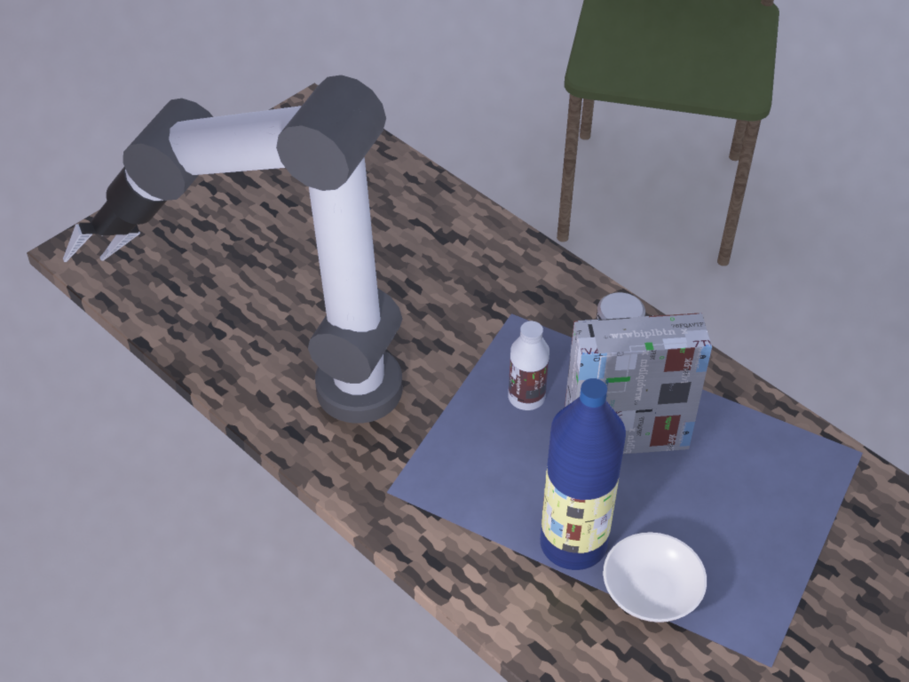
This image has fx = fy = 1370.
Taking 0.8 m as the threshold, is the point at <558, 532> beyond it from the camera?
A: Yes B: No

A: Yes

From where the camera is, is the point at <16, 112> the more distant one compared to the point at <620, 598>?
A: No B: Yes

B: Yes

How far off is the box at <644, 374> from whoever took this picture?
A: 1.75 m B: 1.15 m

A: 1.75 m

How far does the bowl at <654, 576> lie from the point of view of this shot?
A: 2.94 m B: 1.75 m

B: 1.75 m

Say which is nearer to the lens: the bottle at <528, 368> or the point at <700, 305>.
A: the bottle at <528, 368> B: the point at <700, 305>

A: the bottle at <528, 368>

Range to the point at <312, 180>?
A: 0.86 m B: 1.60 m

B: 1.60 m

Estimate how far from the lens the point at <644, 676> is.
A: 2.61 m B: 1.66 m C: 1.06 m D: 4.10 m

B: 1.66 m

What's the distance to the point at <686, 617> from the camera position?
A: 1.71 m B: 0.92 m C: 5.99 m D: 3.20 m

A: 1.71 m

